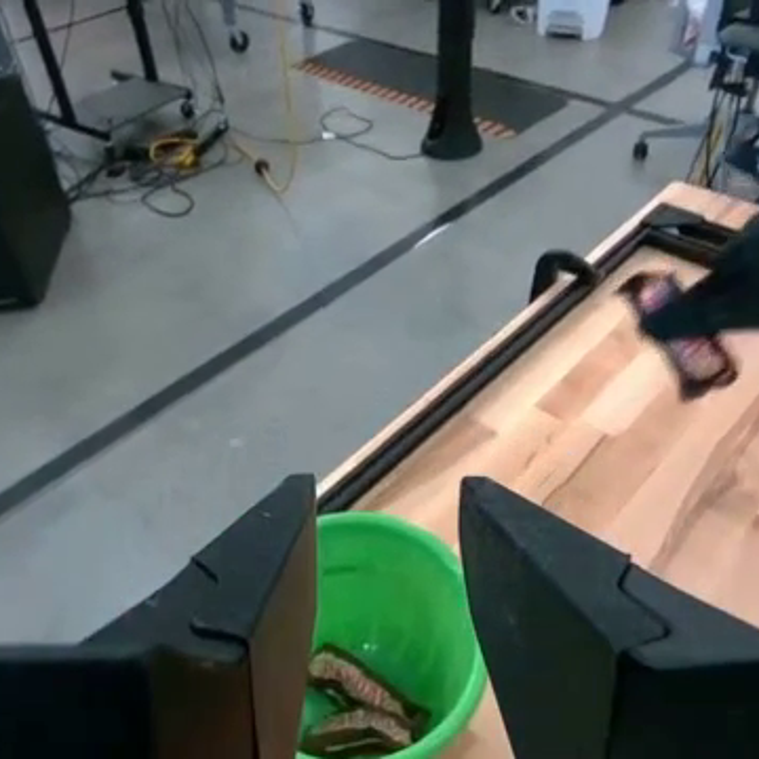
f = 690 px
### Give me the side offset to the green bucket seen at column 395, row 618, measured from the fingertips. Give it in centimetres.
right 3.8

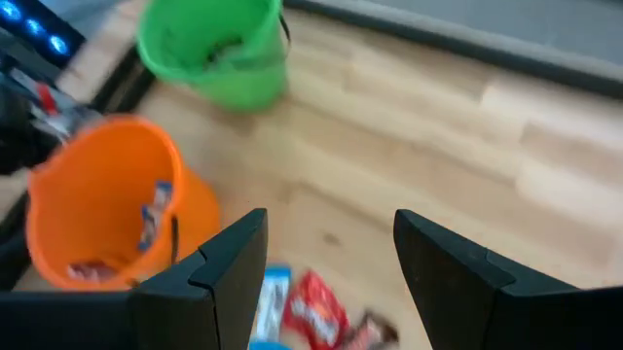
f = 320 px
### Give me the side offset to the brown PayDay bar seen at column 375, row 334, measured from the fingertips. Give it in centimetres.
right 5.4

